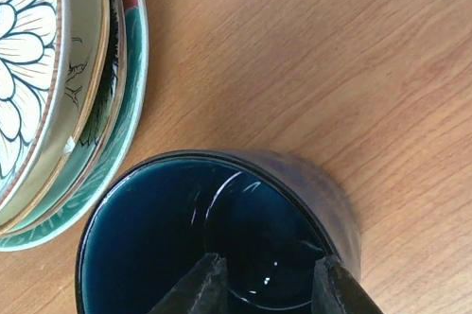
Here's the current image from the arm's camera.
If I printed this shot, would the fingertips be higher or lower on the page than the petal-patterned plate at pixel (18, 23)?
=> lower
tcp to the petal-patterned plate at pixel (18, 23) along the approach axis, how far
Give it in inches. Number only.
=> 4.4
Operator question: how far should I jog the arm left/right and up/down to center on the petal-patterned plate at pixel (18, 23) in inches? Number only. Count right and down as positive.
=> -4.9, -1.7
